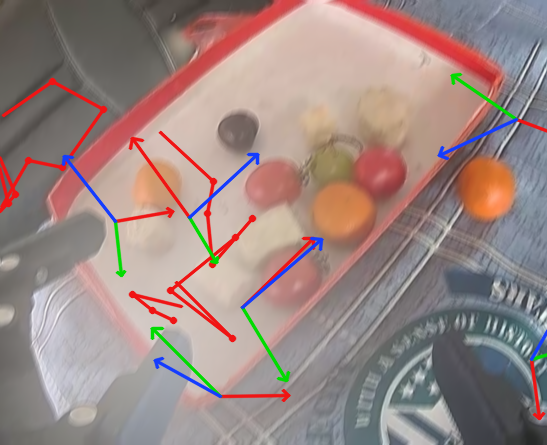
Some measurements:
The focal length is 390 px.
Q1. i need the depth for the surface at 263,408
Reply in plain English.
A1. It's about 18.8cm away.

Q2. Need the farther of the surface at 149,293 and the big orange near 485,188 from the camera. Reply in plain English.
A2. The surface at 149,293 is further.

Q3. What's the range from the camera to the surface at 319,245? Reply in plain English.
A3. I'd say 22.2cm.

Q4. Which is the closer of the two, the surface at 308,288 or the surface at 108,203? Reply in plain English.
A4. Going with the surface at 308,288.

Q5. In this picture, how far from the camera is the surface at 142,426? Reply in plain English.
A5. 7.5cm or so.

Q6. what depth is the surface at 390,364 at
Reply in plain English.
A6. Estimated at 18.0cm.

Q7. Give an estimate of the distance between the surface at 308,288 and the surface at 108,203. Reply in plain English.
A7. Best guess: 17.5cm.

